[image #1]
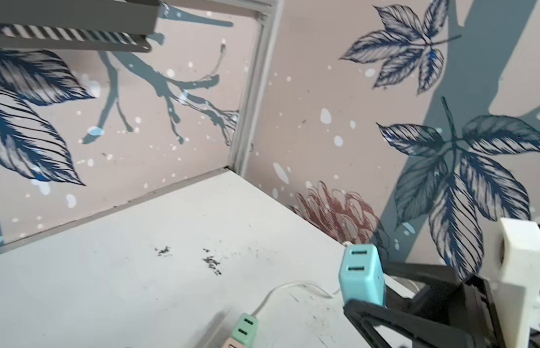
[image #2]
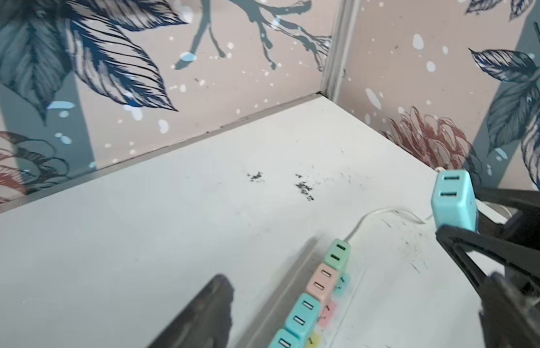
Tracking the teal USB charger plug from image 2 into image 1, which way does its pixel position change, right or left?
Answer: Left.
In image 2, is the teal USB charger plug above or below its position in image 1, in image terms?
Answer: Above.
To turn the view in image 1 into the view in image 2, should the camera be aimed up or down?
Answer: Down.
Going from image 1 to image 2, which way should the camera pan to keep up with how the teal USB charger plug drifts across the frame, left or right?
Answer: Right.
